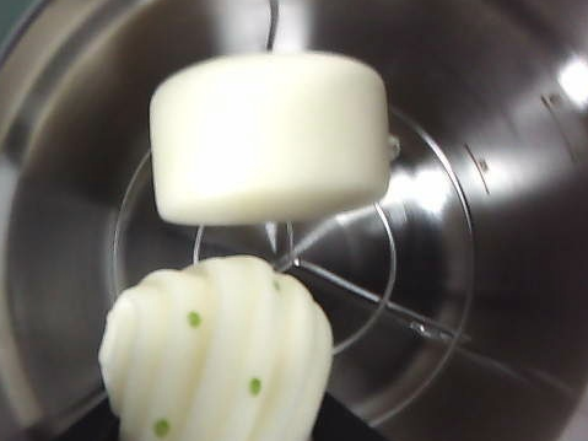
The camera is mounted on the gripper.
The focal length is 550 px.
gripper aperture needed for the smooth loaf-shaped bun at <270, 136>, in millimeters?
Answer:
38 mm
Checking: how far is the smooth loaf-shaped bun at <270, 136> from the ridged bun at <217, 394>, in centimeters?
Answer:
6.1 cm
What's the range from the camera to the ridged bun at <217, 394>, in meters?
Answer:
0.091 m
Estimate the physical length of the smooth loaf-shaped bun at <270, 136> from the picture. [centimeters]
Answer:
5.9 cm
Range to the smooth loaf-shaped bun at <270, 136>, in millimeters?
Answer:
124 mm
